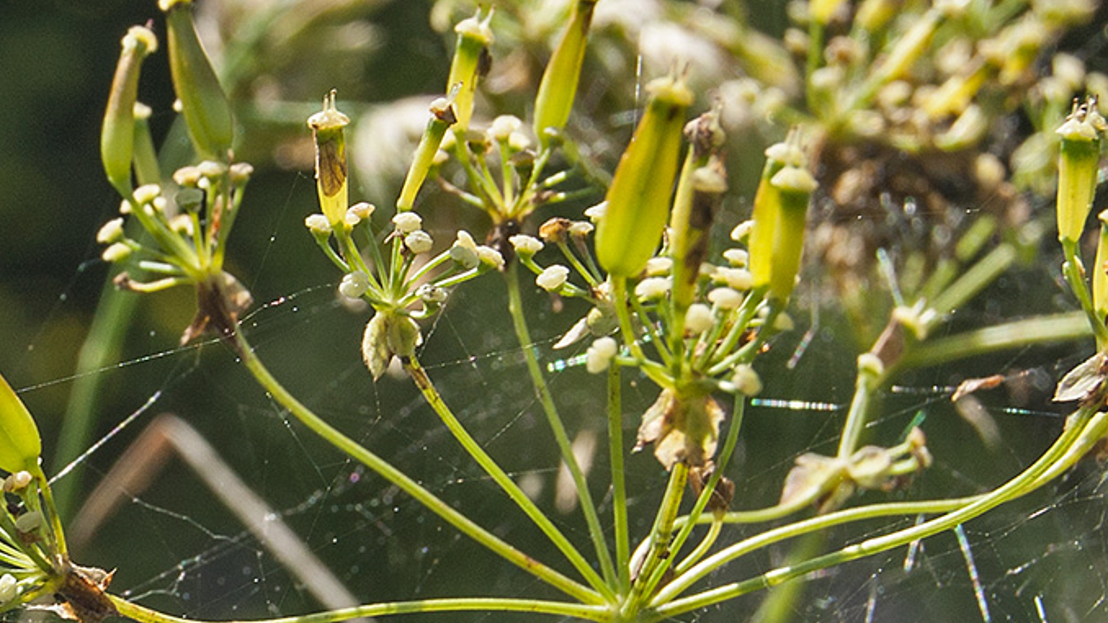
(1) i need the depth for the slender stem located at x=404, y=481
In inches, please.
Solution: 3.9
